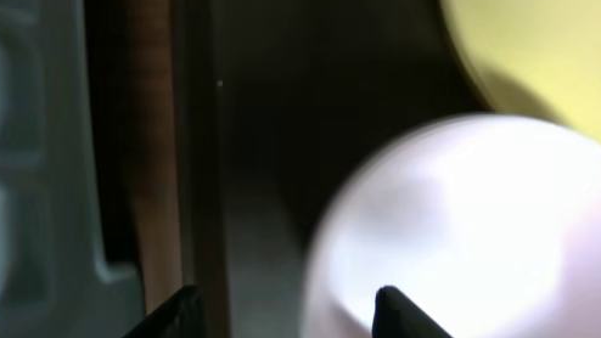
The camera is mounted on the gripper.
Query: How far from the camera would you say point <37, 276> is, in cm? Use a full sentence.
Result: Measured from the camera, point <37, 276> is 10.3 cm away.
Query: How far away does point <169, 57> sit from the point where this was shot, in cm? Use a full sentence.
Result: In this image, the depth of point <169, 57> is roughly 16.3 cm.
Query: From where this photo was taken, how far away is point <136, 23>, in cm? Use a full sentence.
Result: From the lens, point <136, 23> is about 16.3 cm away.
Query: Give me the depth of point <147, 287>. Answer in cm. Use a full sentence.
Result: The camera sees point <147, 287> at a depth of 15.9 cm.
Query: is point <89, 213> closer than 27 cm to the camera
Result: Yes
Query: depth from camera for point <426, 86>
Answer in cm. Use a full sentence.
Result: Measured from the camera, point <426, 86> is 17.1 cm away.
Query: From this vantage point, how far off is point <26, 23>, in cm? Use a full sentence.
Result: The z-distance from the camera to point <26, 23> is 10.9 cm.
